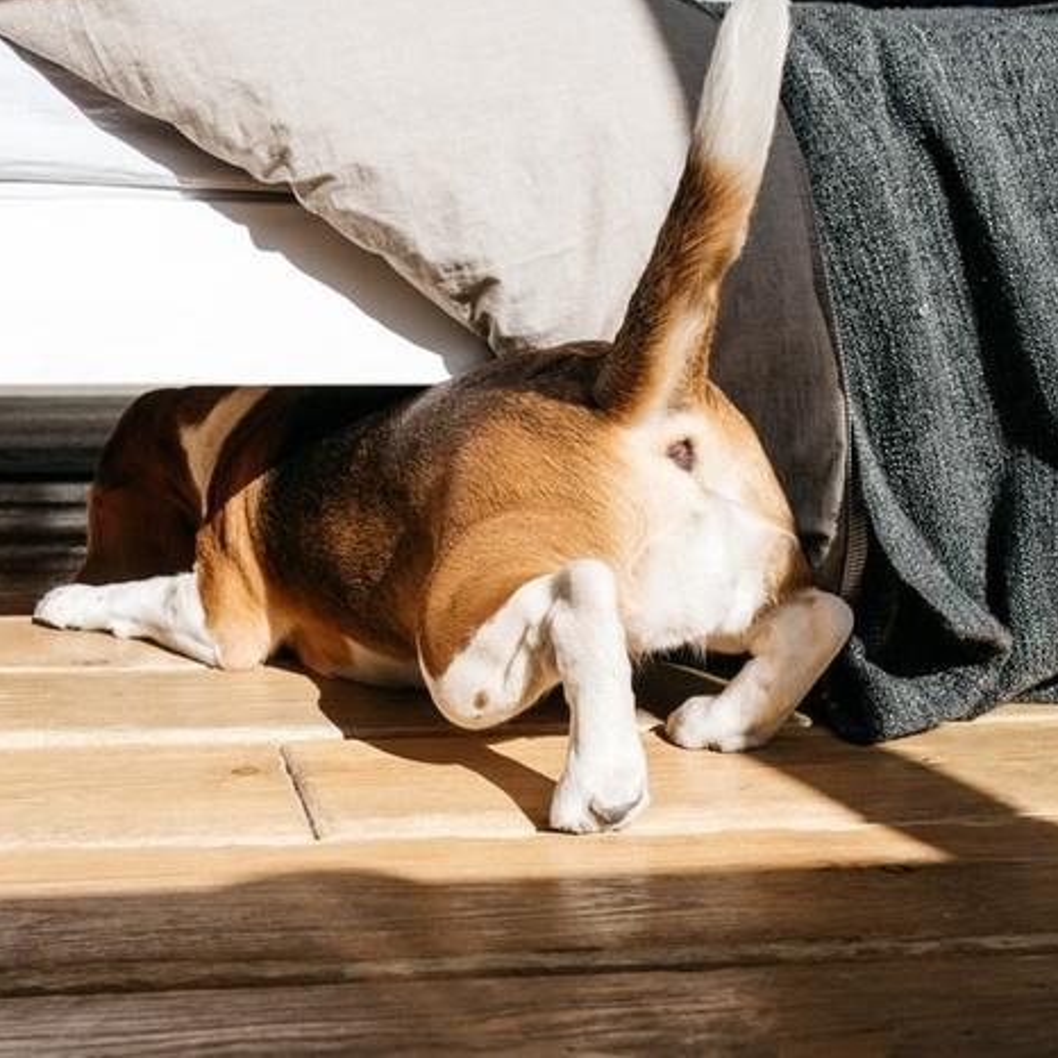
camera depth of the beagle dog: 1.61 m
